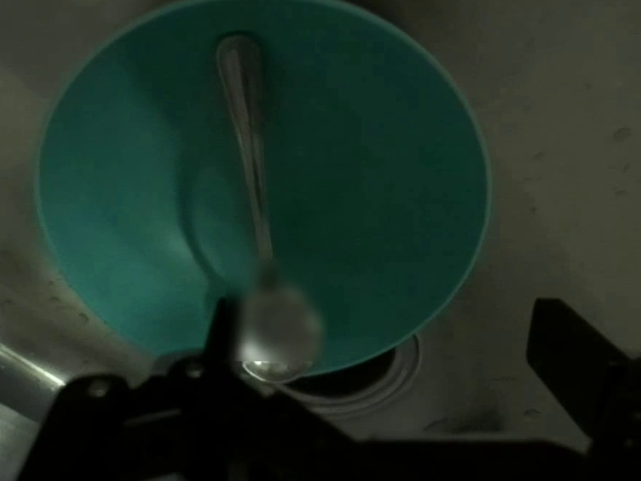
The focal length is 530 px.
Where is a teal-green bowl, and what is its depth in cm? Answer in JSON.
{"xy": [382, 176], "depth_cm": 23.9}
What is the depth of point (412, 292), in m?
0.237
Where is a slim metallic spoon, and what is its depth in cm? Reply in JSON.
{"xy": [250, 141], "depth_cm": 22.9}
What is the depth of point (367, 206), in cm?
25.5
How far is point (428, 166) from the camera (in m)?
0.209
